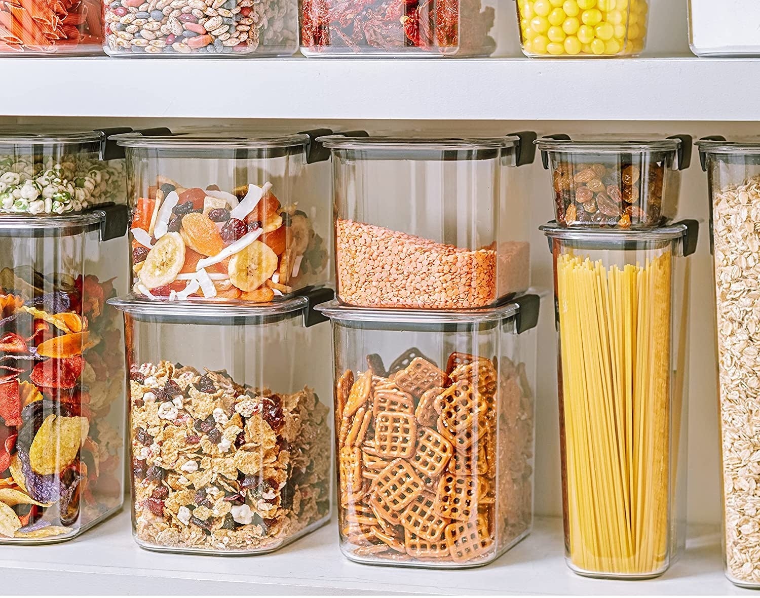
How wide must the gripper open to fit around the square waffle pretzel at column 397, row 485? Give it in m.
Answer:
0.04
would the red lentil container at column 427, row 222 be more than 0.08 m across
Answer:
Yep
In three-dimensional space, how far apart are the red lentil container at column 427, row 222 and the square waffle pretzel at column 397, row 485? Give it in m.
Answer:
0.22
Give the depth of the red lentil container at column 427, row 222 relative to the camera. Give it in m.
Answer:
1.31
